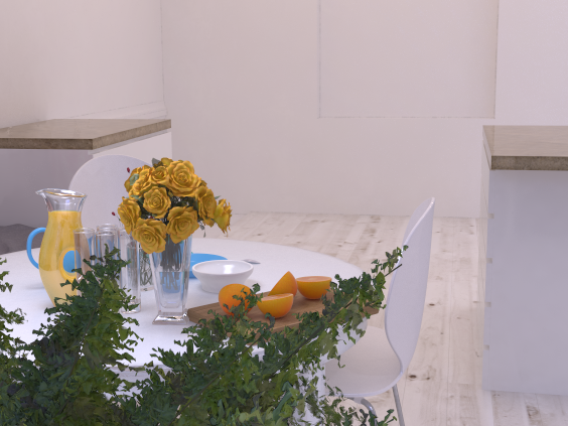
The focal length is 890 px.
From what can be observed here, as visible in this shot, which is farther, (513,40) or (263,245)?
(513,40)

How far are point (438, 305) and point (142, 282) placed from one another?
2.38 metres

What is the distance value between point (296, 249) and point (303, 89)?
4011 mm

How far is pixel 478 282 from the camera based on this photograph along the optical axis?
12.9 ft

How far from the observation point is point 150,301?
2.02 meters

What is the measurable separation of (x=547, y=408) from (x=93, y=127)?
2.35 m

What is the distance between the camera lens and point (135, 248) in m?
1.90

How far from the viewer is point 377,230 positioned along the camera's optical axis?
19.6 feet

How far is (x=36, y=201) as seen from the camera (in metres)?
3.70

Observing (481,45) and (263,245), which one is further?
(481,45)

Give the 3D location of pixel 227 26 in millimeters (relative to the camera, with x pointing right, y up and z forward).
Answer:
(-413, 1348, 6450)

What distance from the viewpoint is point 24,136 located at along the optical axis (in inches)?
147

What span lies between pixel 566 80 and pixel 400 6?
4.06ft

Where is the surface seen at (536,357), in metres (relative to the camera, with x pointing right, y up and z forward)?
(0.87, -0.50, 3.12)

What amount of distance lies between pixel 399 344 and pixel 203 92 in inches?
188

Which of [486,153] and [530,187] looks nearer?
[530,187]

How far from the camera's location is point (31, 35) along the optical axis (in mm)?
4536

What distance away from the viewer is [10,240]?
3388mm

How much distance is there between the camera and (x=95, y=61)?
17.6 feet

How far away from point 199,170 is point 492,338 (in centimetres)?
387

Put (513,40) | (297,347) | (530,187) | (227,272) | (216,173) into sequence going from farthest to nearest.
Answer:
(216,173) > (513,40) > (530,187) > (227,272) > (297,347)

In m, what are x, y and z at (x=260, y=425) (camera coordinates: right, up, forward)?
(-0.01, -0.07, 0.28)

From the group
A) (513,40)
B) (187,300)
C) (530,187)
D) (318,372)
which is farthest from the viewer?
(513,40)
